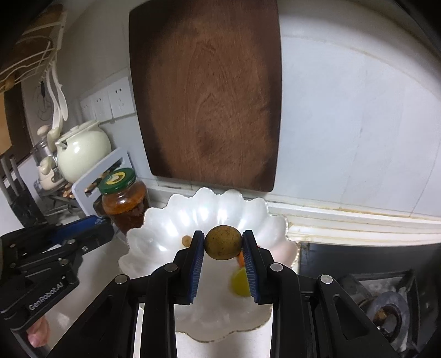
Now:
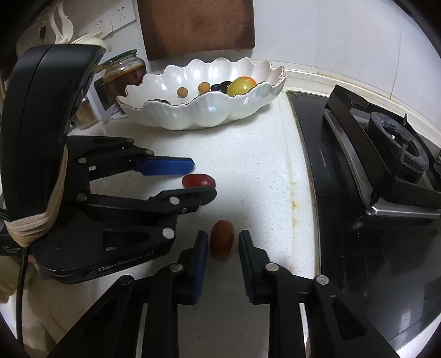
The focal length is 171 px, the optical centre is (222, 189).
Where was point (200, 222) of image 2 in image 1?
out of view
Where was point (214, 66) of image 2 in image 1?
[225, 202]
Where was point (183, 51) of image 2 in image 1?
[191, 178]
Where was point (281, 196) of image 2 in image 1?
out of view
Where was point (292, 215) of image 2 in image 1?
out of view
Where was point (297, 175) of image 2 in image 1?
out of view
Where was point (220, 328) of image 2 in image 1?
out of view
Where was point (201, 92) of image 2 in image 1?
hidden
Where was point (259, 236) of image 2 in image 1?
out of view
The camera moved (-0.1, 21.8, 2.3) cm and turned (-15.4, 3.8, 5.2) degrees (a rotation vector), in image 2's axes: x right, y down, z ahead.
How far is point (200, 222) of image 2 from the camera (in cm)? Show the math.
Same point in image 1: out of view, so can't triangulate
Estimated depth ≈ 14.2 cm
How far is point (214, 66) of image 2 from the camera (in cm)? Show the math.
Same point in image 1: (225, 202)
Lens distortion: too large to triangulate
Estimated depth ≈ 31.9 cm
